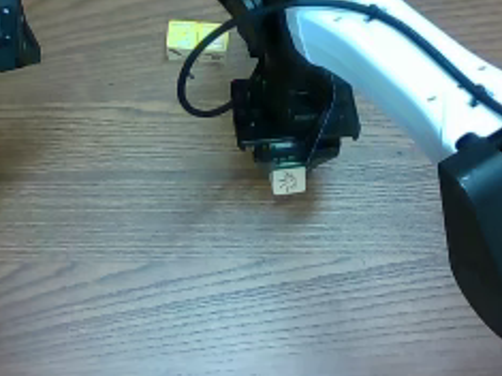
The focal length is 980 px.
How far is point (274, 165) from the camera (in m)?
0.824
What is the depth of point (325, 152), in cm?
81.3
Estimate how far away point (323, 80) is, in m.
0.742
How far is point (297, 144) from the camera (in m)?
0.799
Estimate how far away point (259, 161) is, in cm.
81.6
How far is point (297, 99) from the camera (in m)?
0.762
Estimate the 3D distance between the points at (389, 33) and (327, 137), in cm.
22.2
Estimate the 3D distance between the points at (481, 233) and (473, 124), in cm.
5.9
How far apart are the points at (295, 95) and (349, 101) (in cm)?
8.0
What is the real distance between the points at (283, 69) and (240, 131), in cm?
8.7
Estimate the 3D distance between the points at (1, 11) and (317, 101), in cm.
25.2
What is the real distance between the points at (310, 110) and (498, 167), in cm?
28.1
